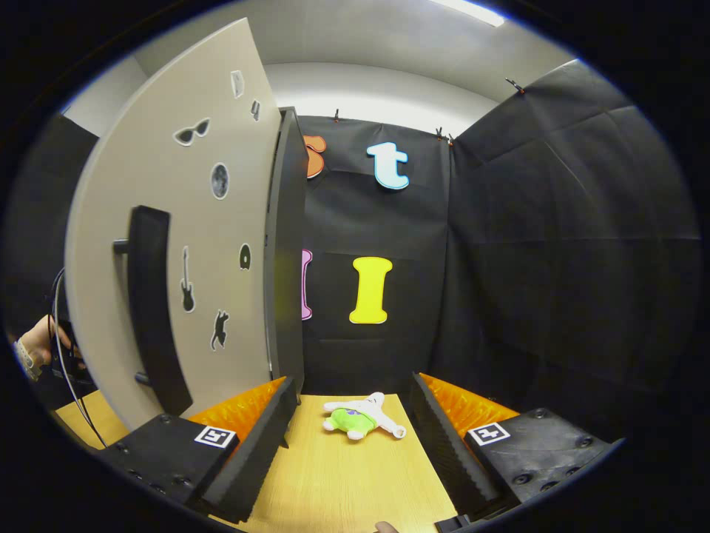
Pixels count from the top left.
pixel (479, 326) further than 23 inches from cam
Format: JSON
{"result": false}
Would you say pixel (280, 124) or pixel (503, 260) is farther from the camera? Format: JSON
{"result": "pixel (503, 260)"}
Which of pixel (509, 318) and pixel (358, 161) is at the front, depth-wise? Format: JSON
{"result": "pixel (509, 318)"}
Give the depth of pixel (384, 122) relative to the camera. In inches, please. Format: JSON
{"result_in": 15.5}
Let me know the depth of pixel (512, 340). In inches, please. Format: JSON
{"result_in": 9.6}
